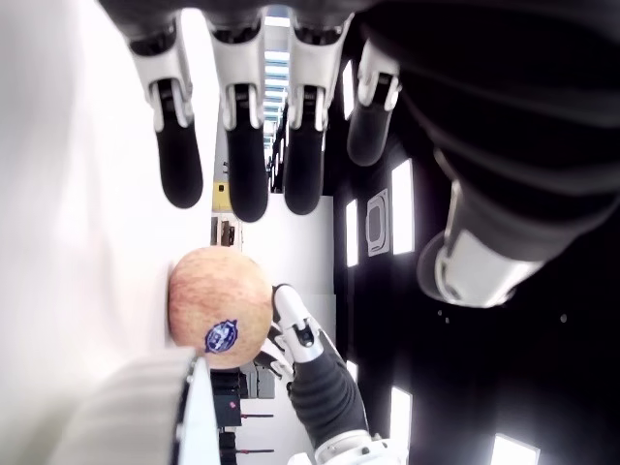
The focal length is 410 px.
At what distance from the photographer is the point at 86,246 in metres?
0.107

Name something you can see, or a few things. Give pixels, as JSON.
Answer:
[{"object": "apple", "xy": [220, 305]}]
